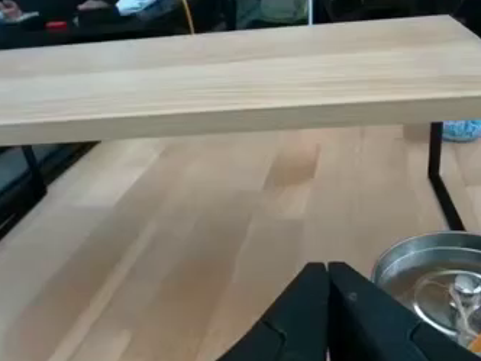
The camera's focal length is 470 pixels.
To line the gripper up with the metal tin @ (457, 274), it needs to move 2.7 inches right.
Along the tool axis, the metal tin sits beyond the tool tip by 3.4 inches.
